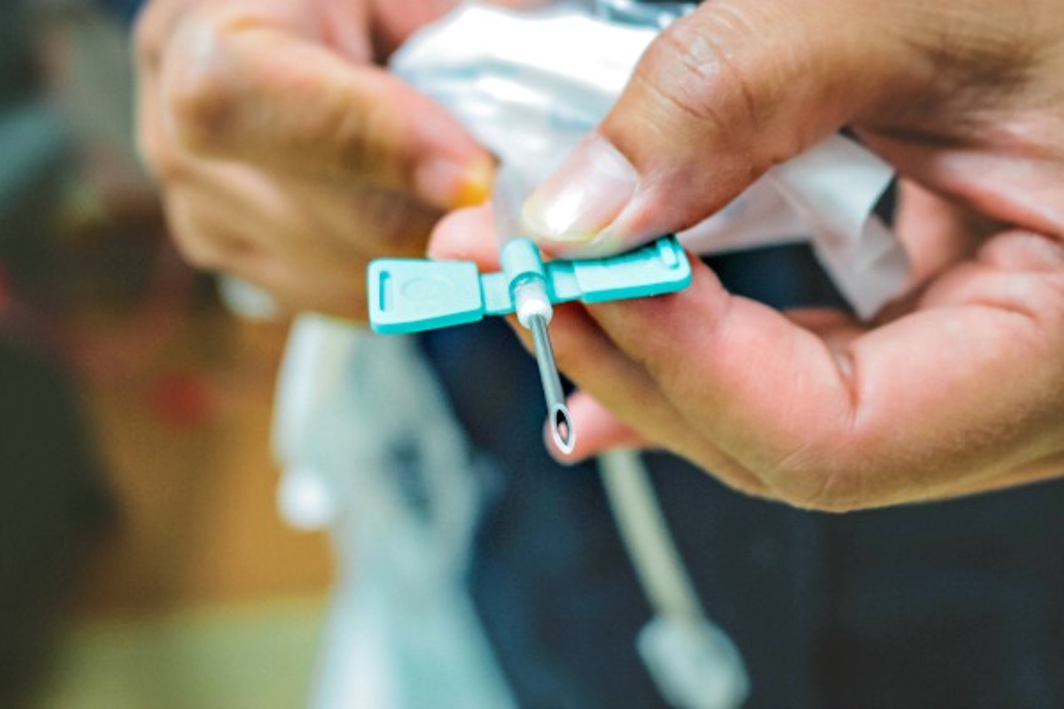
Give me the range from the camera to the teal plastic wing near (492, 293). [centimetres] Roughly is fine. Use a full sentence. The teal plastic wing near (492, 293) appears at a camera distance of 15 centimetres.
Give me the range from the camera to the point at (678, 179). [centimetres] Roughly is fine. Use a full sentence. The point at (678, 179) appears at a camera distance of 15 centimetres.
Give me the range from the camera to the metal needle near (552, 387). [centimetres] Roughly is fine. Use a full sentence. The metal needle near (552, 387) appears at a camera distance of 14 centimetres.
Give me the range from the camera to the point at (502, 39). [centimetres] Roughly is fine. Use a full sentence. The point at (502, 39) appears at a camera distance of 19 centimetres.
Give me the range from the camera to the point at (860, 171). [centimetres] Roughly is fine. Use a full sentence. The point at (860, 171) appears at a camera distance of 17 centimetres.
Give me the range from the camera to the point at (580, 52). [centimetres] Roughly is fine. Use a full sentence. The point at (580, 52) appears at a camera distance of 18 centimetres.
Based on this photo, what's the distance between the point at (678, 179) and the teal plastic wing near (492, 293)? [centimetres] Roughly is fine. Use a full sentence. The vector from the point at (678, 179) to the teal plastic wing near (492, 293) has a length of 2 centimetres.
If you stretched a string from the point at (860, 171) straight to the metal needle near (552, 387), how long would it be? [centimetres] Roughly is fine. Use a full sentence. The point at (860, 171) and the metal needle near (552, 387) are 5 centimetres apart.
